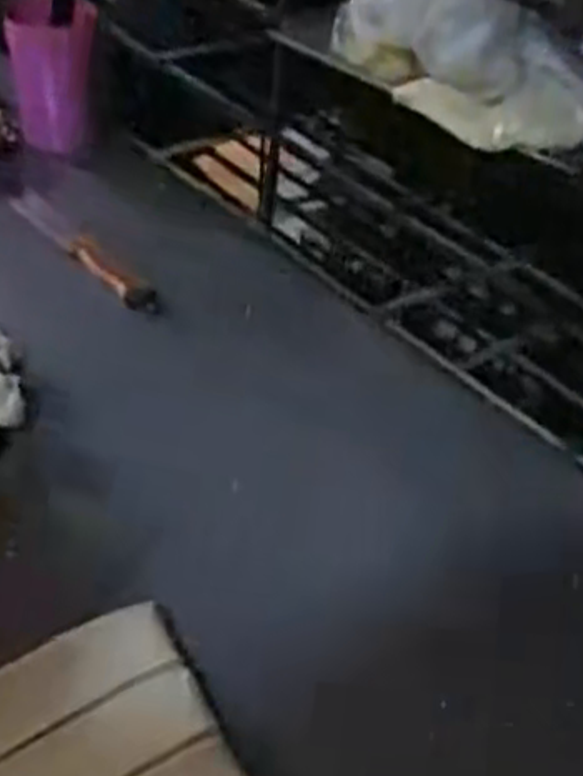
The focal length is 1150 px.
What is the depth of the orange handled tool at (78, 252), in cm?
106.7
